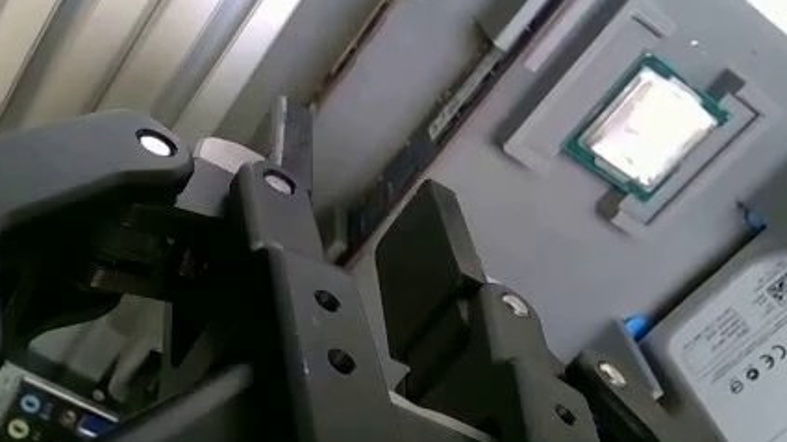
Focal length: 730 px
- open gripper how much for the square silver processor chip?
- Around 3.2 cm.
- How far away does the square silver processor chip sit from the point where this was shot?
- Around 22.1 cm.
